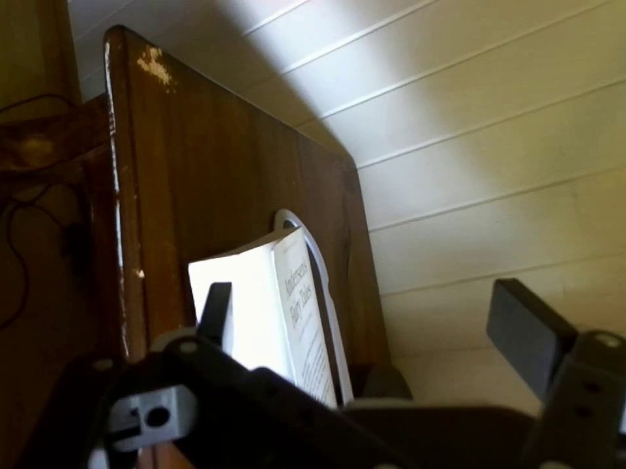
Is the spot at pixel [505, 40] less than 300 mm away from where the picture was taken? (Y/N)
=> N.
How much more distant from the viewpoint is the spot at pixel [355, 180] than the spot at pixel [207, 188]? In mm, please.
=> 257 mm.
What's the z-distance of the spot at pixel [212, 253] from the camera? In mm, please.
=> 312 mm.
